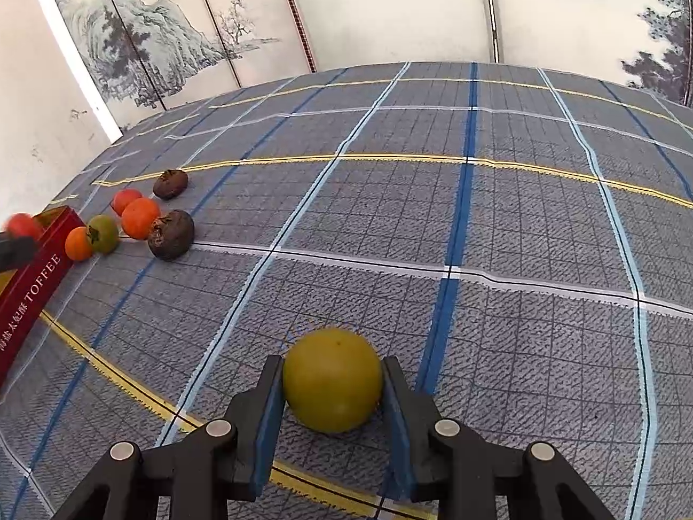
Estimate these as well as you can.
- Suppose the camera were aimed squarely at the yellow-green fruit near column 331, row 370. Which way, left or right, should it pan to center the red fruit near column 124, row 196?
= left
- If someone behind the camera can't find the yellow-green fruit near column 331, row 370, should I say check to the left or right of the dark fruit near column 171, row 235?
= right
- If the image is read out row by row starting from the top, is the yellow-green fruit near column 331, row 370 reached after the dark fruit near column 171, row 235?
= yes
